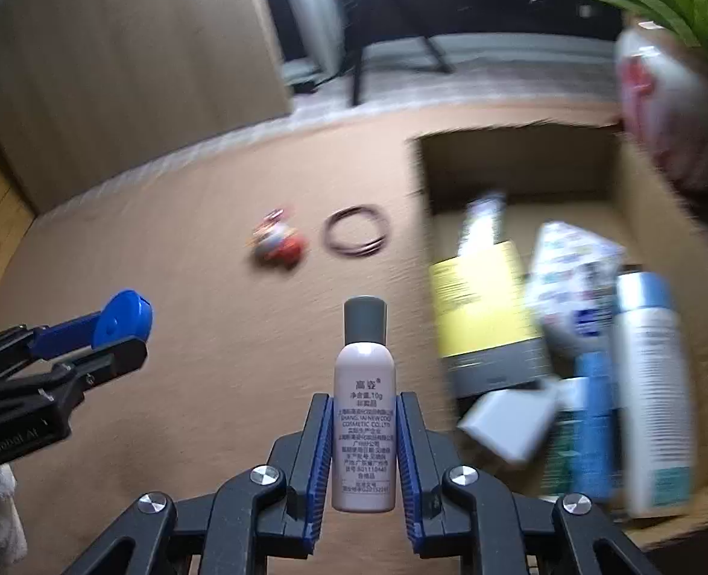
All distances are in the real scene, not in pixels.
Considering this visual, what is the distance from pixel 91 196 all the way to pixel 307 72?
0.40 meters

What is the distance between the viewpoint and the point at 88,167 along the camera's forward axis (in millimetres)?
475

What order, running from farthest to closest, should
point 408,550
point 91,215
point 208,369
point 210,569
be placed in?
point 91,215
point 208,369
point 408,550
point 210,569

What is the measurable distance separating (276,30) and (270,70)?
0.479 ft

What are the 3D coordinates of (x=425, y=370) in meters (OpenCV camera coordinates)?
(0.042, 0.049, 0.215)

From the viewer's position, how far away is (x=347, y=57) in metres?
0.46

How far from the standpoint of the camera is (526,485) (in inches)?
6.26

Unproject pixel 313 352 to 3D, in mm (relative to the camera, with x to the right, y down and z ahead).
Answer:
(-26, 42, 239)

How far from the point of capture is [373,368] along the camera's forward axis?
110 mm

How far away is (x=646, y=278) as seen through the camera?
178mm

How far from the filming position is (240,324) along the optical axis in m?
0.27

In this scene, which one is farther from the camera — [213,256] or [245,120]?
[245,120]

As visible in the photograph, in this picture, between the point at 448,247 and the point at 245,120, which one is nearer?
the point at 448,247

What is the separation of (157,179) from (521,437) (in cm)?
48.8

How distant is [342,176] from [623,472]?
1.030 feet

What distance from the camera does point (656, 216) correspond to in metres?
0.19

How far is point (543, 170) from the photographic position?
25.1 cm

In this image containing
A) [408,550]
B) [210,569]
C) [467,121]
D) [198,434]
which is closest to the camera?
[210,569]

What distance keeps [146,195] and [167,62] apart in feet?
0.59

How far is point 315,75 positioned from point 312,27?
8.5 cm

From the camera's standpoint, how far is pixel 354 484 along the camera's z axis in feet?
0.32

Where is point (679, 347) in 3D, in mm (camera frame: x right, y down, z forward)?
(181, 30, 147)
